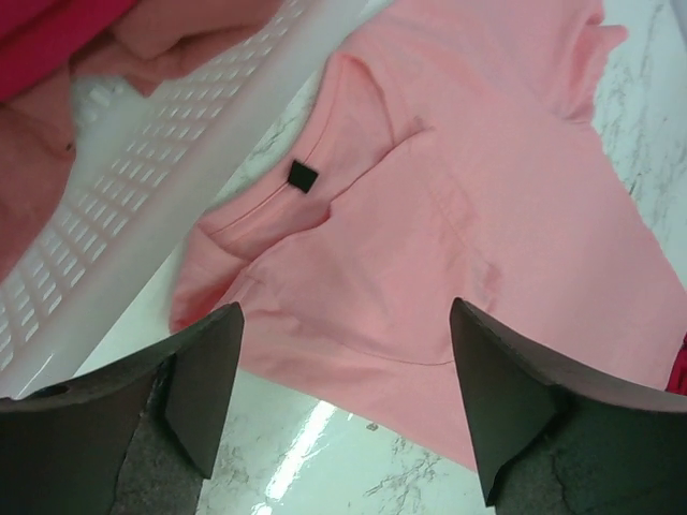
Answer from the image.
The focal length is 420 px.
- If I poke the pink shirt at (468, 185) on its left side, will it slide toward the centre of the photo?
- no
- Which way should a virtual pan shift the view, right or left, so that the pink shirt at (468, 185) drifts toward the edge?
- left
